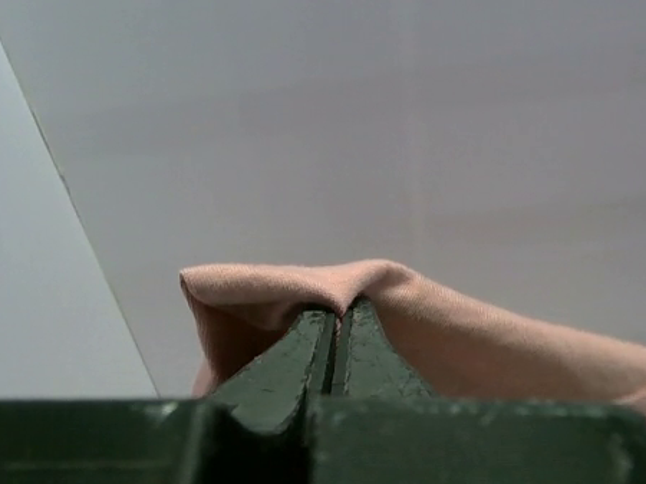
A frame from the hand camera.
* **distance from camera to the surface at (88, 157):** 24 inches
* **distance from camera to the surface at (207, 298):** 5 inches
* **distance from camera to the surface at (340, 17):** 22 inches
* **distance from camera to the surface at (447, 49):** 23 inches
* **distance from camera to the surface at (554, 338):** 7 inches
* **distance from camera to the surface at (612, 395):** 7 inches
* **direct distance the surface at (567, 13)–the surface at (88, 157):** 21 inches
